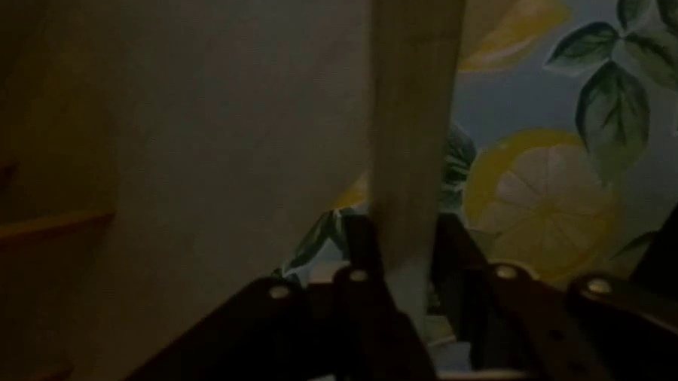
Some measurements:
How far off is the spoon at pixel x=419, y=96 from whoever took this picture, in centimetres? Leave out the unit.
13.5

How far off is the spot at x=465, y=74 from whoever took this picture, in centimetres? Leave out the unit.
30.4

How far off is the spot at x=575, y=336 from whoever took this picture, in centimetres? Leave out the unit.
10.0

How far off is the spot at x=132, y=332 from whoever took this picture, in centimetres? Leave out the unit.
130.9

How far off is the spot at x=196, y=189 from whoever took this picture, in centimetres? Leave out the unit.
123.8

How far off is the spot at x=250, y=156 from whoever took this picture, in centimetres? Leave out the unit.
119.2

